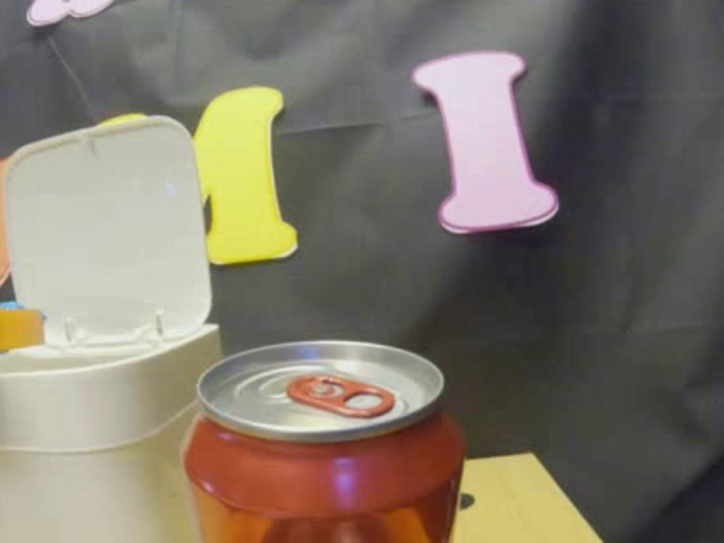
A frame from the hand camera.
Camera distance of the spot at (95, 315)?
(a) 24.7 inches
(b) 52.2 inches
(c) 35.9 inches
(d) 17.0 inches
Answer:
d
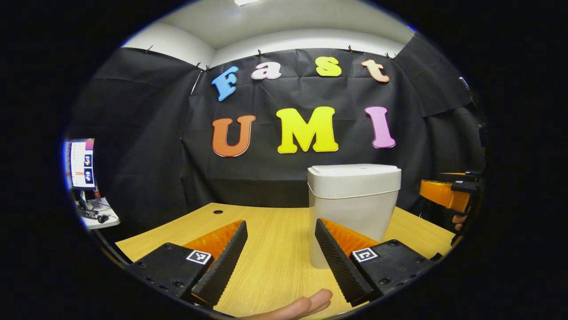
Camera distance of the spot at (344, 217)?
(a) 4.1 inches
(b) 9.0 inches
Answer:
b
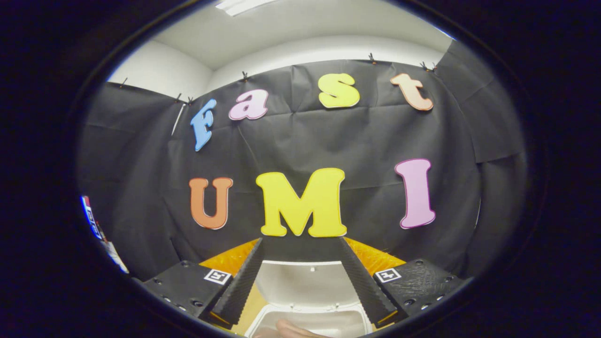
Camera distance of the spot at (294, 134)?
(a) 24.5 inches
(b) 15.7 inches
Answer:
a
